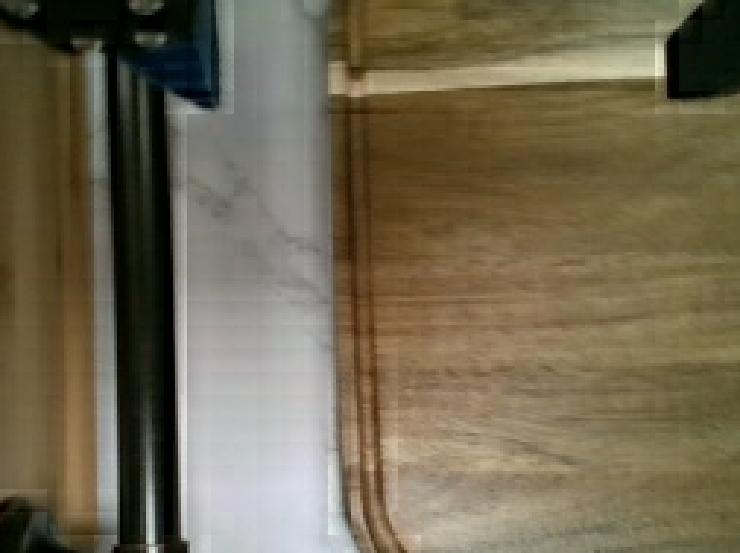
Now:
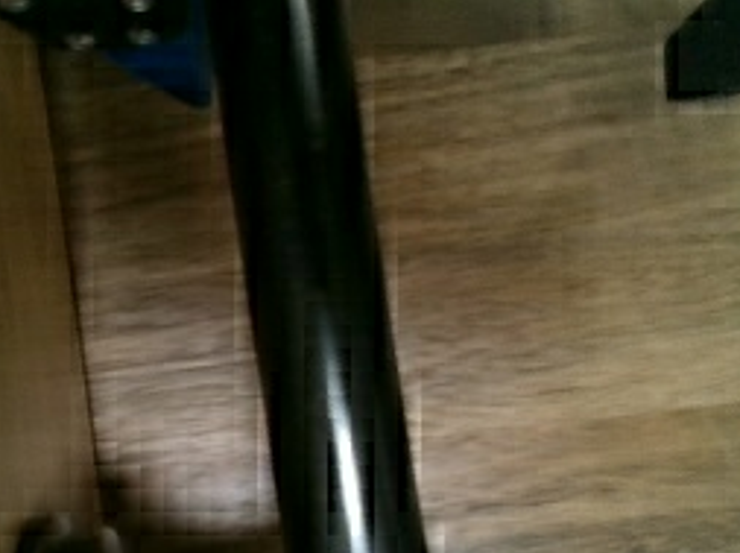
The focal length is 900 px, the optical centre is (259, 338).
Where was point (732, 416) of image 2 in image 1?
out of view
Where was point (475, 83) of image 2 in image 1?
out of view
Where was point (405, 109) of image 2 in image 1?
out of view
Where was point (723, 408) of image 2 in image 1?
out of view
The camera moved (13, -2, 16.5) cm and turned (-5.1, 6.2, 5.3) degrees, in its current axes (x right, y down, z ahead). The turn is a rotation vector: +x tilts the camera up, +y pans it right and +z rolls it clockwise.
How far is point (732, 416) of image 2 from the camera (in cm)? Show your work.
In image 1: out of view, so can't triangulate
Estimated depth ~ 20.4 cm
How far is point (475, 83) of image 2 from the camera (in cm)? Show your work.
In image 1: out of view, so can't triangulate
Estimated depth ~ 20.6 cm
